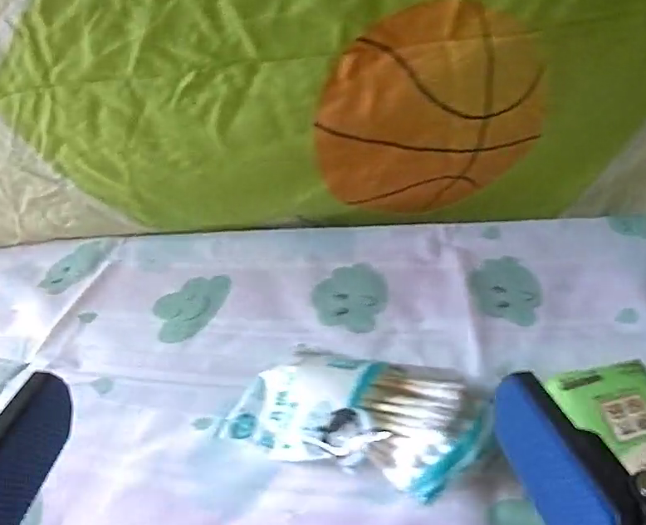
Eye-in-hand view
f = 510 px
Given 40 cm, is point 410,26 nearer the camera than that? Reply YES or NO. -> YES
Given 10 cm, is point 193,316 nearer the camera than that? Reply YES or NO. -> NO
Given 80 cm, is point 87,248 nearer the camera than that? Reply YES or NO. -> YES
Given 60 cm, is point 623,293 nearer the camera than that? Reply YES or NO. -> YES
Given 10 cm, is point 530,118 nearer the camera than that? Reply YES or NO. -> NO
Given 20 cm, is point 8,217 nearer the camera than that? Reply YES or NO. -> NO
